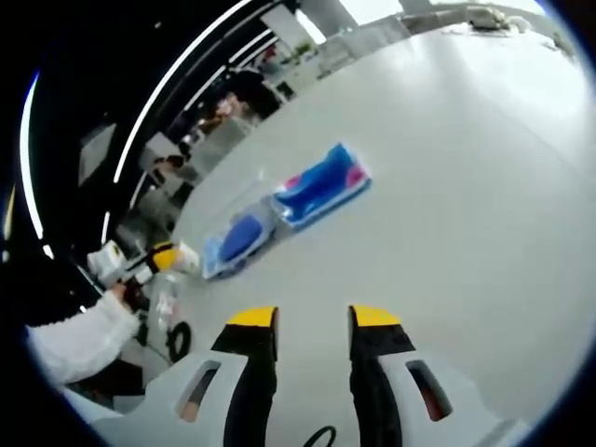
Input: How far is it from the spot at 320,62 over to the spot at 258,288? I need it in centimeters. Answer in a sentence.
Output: They're about 324.1 cm apart.
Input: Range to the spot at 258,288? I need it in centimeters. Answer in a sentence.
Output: I'd say 25.2 cm.
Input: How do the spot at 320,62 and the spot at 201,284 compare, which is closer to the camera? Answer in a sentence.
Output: The spot at 201,284 is the nearer one.
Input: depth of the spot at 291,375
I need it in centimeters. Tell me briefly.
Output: Approximately 15.1 cm.
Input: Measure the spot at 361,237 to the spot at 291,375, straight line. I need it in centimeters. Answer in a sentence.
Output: That's roughly 16.4 cm.
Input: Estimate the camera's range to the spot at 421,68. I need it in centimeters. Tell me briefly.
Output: Looks like 33.0 cm.
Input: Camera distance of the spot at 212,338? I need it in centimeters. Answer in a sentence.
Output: Its depth is about 24.7 cm.
